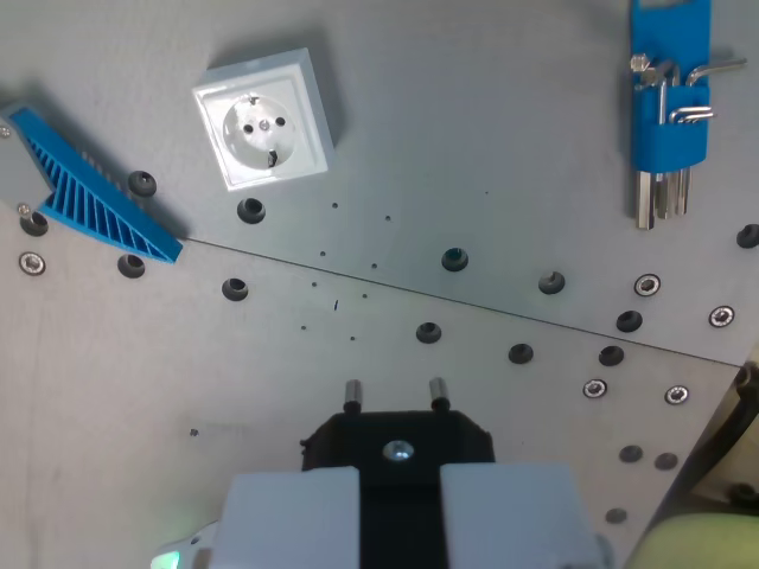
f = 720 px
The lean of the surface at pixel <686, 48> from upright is 89°.
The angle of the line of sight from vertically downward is 27°.
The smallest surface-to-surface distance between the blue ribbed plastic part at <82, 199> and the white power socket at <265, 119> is 6.6cm.
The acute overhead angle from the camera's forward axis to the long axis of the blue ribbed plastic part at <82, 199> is 42°.
